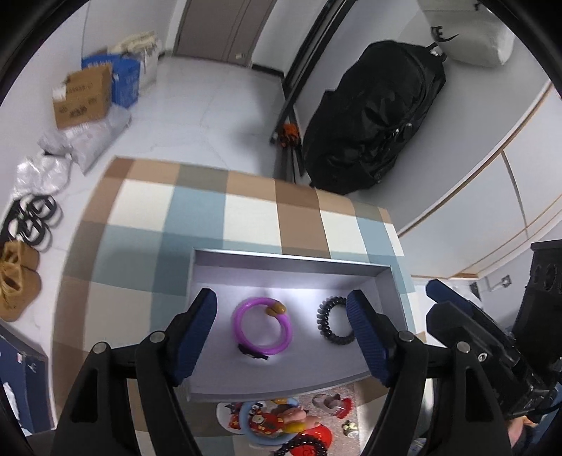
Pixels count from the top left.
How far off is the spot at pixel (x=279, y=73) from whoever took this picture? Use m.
~1.801 m

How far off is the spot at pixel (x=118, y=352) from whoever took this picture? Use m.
~0.060 m

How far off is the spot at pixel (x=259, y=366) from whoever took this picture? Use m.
~0.158 m

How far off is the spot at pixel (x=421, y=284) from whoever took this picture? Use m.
~0.936 m

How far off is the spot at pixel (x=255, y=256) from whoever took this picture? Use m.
~0.148 m

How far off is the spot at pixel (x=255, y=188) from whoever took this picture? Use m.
~0.267 m

